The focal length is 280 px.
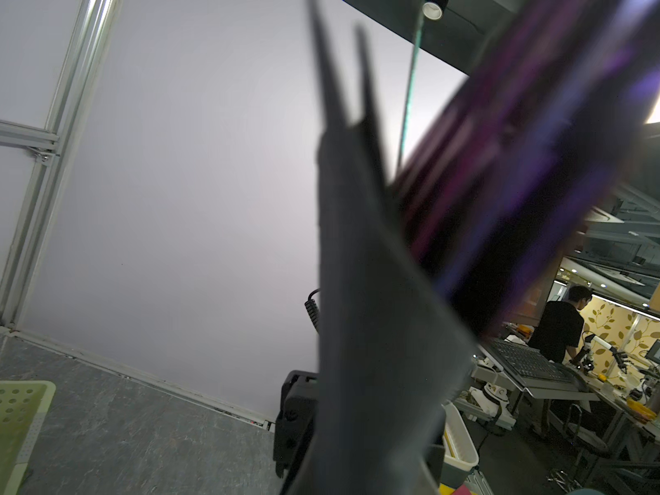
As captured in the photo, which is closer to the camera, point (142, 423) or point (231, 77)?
point (142, 423)

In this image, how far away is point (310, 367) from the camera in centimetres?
74.1

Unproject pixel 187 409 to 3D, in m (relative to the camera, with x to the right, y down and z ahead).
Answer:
(-0.310, 0.336, 0.658)

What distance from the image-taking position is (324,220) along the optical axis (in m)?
0.08

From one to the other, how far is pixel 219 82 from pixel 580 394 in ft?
3.75

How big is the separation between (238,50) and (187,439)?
0.78 m

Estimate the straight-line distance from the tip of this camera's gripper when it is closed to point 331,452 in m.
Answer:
0.03

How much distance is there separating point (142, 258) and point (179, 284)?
0.329ft

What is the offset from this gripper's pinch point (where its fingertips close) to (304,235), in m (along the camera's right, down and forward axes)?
(-0.067, -0.078, 0.603)

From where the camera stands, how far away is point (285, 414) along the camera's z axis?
0.576 ft

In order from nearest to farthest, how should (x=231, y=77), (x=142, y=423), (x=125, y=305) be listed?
(x=142, y=423) < (x=231, y=77) < (x=125, y=305)

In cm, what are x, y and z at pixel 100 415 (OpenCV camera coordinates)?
(-43.2, 29.8, 58.1)

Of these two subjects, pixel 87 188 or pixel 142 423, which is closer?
pixel 142 423

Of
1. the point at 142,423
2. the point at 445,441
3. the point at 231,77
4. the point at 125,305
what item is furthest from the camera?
the point at 445,441

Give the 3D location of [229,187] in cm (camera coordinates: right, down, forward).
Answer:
(-23.0, -13.4, 68.3)

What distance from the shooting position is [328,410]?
72 millimetres

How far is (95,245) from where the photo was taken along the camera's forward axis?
0.71 metres

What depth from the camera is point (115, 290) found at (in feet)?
2.36

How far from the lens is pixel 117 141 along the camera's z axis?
67.2 cm

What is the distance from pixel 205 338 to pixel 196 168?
384 mm

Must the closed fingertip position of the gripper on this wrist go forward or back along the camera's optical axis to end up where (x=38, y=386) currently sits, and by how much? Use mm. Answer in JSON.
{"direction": "forward", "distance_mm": 407}

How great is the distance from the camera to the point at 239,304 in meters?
0.72

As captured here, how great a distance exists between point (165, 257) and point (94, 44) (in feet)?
1.42

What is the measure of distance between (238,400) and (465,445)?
65.2 cm

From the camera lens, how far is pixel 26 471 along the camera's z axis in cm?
46.7

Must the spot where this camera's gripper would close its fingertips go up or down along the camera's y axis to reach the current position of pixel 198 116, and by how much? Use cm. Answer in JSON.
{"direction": "up", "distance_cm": 32.7}
